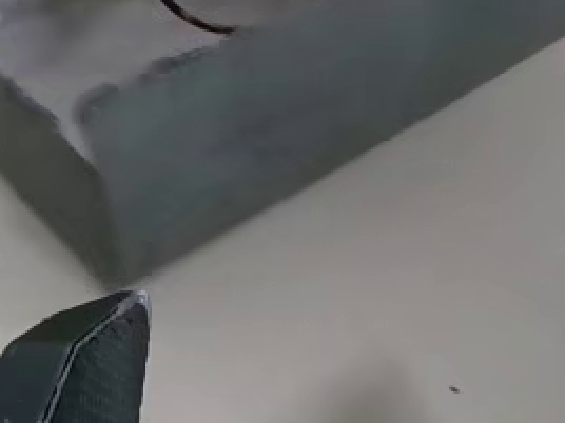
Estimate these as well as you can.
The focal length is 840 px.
the spot at x=367, y=158 behind the spot at x=279, y=110 (depth): 0.028m
distance the spot at x=367, y=158 to the spot at x=289, y=234: 0.030m
the spot at x=266, y=43 depth value: 0.160m
the case seen at x=308, y=72 depth estimate: 0.166m
